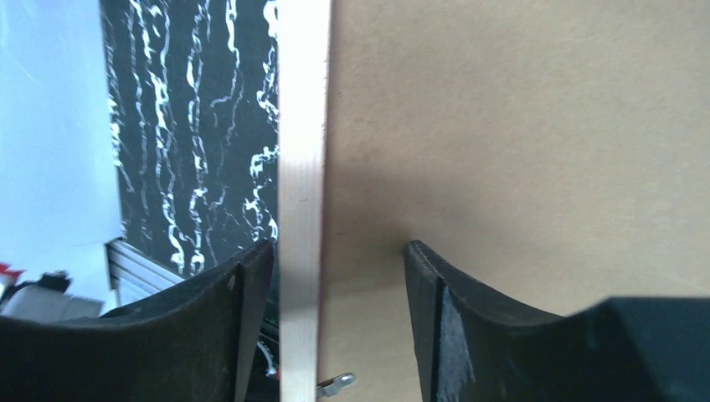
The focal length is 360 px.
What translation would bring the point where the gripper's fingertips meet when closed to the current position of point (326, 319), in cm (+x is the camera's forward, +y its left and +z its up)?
(0.9, 0.5, -3.2)

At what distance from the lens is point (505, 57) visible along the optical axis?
0.138 metres

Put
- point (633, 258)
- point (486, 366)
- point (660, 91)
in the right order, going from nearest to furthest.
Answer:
point (486, 366), point (660, 91), point (633, 258)

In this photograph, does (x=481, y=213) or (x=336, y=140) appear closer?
(x=336, y=140)

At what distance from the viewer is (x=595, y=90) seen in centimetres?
14.9

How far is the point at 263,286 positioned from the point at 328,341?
0.045m

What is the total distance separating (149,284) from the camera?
57.4cm

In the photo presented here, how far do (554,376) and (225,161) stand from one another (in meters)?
0.418

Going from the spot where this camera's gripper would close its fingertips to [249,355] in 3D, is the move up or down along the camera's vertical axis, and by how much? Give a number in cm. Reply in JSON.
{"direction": "down", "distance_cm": 3.2}

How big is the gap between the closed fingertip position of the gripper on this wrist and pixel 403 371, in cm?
7.8

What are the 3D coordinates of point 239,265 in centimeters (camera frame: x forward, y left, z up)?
(11.1, 3.6, -1.9)

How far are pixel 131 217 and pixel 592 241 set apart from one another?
1.888 ft

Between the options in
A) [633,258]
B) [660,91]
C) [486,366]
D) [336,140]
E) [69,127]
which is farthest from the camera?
[69,127]

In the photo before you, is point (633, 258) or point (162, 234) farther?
point (162, 234)

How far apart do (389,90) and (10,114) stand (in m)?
0.493

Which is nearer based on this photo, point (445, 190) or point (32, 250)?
point (445, 190)

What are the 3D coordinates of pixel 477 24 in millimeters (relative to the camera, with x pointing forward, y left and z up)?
(132, -45, 66)

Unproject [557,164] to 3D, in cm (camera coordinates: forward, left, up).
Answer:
(15.6, -8.7, 1.7)

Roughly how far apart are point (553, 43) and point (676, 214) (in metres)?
0.112

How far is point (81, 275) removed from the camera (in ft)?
1.814

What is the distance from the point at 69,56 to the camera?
1.436 feet

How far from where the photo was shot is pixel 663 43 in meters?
0.147

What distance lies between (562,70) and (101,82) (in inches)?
21.29

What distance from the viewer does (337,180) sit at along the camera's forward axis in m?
0.139

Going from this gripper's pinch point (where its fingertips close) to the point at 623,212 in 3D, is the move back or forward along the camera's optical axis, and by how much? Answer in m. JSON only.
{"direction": "forward", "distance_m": 0.021}

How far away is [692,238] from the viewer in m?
0.184

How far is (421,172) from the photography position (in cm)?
14.6
